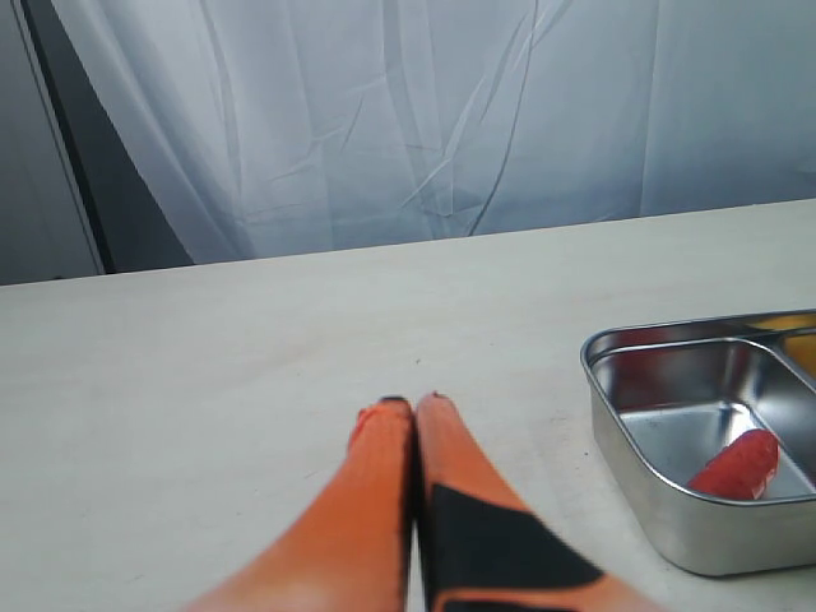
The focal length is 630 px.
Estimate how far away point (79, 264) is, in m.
1.010
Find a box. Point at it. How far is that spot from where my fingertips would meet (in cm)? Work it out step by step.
Where the fingertips would meet: pixel (415, 445), depth ≈ 12.0 cm
Box: pixel (638, 478), depth ≈ 32.5 cm
Forward = object depth − fingertip depth = 32.5 − 12.0 = 20.5 cm
Right of the fingertips ≈ 11.7 cm
Down from the fingertips ≈ 7.1 cm
Total distance = √(forward² + right² + down²) = √(20.5² + 11.7² + 7.1²) = 24.6 cm
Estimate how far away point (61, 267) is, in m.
1.007
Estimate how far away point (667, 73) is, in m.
0.751
